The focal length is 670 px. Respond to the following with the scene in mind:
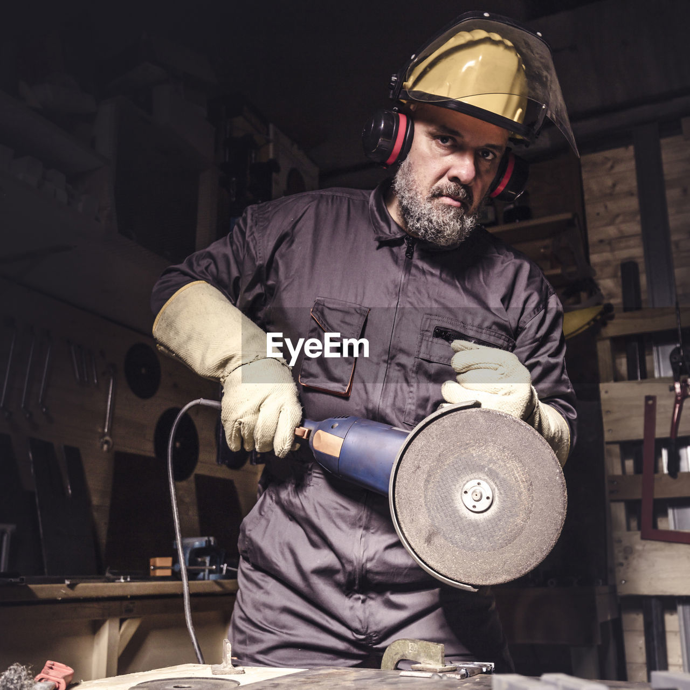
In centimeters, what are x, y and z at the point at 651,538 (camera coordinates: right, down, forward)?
(110, 70, 242)

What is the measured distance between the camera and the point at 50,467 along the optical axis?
177 cm

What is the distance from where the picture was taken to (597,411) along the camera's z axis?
2609 mm

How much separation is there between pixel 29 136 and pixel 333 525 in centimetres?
131

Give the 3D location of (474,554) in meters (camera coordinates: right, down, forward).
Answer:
(0.16, 0.25, 0.81)

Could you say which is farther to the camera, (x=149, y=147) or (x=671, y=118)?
(x=671, y=118)

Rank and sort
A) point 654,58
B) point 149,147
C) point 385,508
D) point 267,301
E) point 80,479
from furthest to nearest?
point 654,58 > point 149,147 > point 80,479 > point 267,301 > point 385,508

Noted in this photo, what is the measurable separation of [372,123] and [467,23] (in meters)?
0.24

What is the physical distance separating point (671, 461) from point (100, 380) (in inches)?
78.3

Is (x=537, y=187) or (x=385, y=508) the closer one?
(x=385, y=508)

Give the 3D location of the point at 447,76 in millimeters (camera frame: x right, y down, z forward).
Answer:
(180, -471, 1178)

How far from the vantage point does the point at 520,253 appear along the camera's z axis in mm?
1318

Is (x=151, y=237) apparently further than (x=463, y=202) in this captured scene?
Yes

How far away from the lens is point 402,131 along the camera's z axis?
1.23 m

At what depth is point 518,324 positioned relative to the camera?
1.24 m

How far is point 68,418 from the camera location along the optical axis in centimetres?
191

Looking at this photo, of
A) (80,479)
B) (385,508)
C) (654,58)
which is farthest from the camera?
(654,58)

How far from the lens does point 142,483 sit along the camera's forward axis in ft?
6.87

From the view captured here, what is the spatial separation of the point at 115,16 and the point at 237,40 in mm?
422

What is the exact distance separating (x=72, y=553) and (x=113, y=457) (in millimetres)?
348

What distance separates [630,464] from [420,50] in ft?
6.52

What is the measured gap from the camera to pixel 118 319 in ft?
6.93

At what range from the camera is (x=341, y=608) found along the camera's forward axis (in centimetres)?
106
